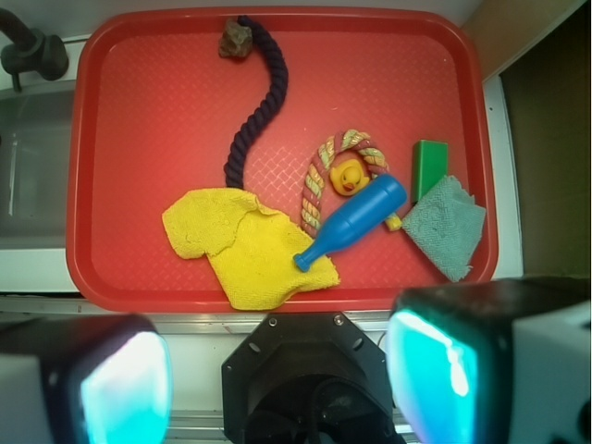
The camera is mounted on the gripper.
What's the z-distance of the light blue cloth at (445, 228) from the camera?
approx. 27.4 centimeters
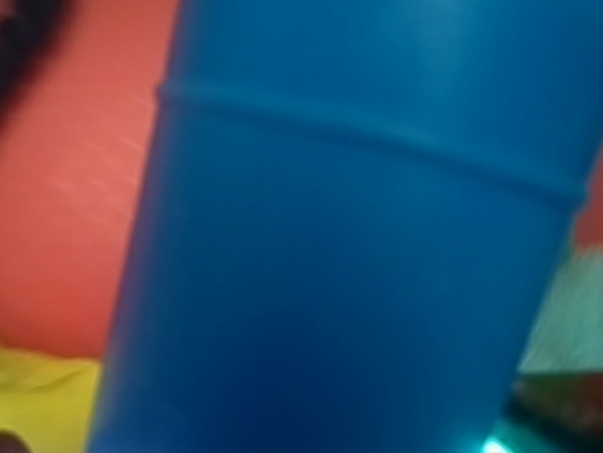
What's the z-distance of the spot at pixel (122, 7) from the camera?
approx. 17.9 centimeters
